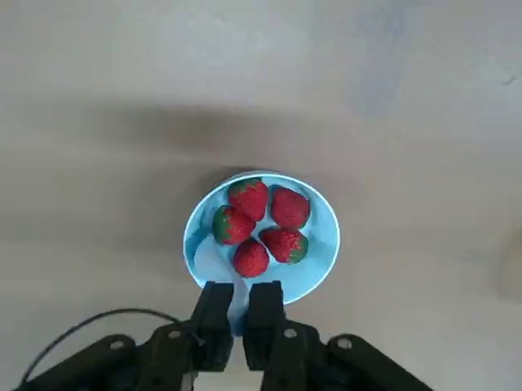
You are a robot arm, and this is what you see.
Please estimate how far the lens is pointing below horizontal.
68°
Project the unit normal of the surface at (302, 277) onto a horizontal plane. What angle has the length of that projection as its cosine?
27°
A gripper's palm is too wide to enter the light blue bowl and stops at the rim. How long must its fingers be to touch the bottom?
4 cm
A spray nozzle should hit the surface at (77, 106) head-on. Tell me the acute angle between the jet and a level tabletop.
90°
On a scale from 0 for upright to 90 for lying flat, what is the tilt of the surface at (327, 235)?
25°
